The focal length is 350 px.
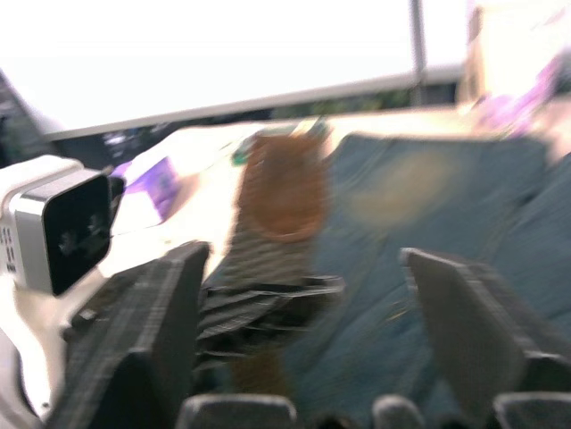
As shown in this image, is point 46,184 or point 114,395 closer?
point 114,395

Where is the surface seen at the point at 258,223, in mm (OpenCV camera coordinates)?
(-12, 2, 154)

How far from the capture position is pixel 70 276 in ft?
0.40

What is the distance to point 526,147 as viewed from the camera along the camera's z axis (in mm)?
384

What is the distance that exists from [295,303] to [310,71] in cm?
76.5

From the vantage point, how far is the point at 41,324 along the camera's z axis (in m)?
0.12

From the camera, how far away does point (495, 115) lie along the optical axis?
0.42 metres

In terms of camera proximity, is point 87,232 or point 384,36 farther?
point 384,36

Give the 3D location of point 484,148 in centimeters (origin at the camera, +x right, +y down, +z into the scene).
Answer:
(23.0, -8.2, 40.7)

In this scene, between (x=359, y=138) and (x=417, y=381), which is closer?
(x=417, y=381)

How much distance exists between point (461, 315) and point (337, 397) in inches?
7.07

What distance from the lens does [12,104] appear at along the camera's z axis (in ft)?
3.80

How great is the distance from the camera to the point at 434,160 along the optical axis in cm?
42.3

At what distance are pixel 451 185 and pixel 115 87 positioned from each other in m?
1.09

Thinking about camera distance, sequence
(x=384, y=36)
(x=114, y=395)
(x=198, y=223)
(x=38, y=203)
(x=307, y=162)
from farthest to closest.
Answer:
(x=384, y=36), (x=198, y=223), (x=307, y=162), (x=38, y=203), (x=114, y=395)

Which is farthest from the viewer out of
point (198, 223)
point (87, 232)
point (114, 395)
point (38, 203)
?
point (198, 223)

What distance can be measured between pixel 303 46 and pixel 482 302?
2.683ft

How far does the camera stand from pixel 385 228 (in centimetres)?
35.1

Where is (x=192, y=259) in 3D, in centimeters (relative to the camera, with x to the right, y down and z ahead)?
(-2.5, 1.1, 9.3)

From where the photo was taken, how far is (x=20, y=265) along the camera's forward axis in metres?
0.11

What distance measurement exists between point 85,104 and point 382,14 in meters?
1.01

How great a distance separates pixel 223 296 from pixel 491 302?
0.339 feet

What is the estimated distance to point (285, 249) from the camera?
15.1cm
